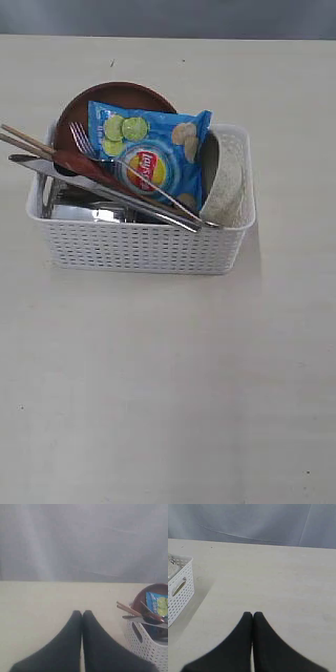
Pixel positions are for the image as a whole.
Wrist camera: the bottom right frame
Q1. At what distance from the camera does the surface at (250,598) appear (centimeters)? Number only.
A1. 41.3

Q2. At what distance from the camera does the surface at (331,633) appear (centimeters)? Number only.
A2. 33.9

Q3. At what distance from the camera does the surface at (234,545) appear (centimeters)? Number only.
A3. 66.3

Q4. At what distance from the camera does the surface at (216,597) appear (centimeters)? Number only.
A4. 41.3

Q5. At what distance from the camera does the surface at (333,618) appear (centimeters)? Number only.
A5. 37.1

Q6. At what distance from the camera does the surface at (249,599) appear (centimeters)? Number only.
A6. 41.2

